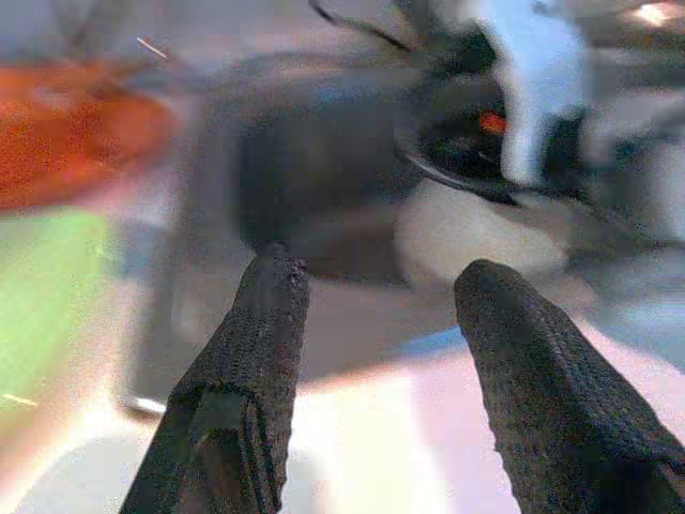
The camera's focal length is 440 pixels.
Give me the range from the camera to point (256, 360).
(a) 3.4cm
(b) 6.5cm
b
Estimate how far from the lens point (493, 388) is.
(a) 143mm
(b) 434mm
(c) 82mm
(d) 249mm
c
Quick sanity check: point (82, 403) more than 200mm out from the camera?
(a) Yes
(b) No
b
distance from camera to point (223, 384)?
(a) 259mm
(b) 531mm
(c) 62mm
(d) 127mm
c
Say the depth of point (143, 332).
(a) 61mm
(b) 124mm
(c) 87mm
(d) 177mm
d
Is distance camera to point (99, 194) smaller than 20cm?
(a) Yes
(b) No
b
